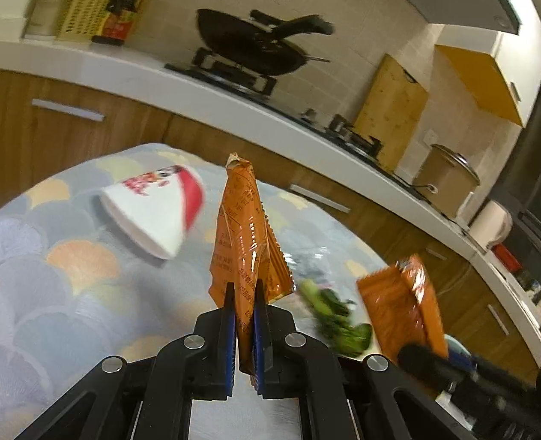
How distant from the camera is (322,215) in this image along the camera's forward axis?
1.445ft

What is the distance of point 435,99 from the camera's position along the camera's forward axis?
1.020 meters

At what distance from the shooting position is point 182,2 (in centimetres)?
63.4

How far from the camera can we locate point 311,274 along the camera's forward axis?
291 mm

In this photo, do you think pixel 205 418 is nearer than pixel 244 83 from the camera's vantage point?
Yes

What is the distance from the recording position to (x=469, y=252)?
0.756 m

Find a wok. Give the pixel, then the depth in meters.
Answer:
(258, 43), 0.464 meters

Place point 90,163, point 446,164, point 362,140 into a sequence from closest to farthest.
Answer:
point 90,163 → point 362,140 → point 446,164

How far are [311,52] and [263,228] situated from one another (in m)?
0.967

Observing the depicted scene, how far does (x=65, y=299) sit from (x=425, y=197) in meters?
1.093

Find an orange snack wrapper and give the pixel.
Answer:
(243,236)

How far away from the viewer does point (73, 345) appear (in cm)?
10.6

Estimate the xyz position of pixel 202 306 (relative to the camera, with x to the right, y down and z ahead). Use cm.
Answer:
(-5.0, 6.4, 18.4)

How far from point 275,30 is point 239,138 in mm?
244

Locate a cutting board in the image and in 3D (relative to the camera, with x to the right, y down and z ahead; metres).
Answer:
(391,112), at (0.531, -0.459, 0.986)

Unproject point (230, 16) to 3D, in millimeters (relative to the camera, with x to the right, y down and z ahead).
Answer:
(-72, -427, 427)

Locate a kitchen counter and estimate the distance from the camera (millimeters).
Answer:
(203, 91), 338 millimeters

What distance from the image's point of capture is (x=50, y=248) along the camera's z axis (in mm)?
140

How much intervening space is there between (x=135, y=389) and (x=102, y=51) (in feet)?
1.634

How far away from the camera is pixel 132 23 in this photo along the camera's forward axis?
0.566 metres

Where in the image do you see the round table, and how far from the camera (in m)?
(31, 305), 0.104 m

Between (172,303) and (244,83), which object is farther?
(244,83)
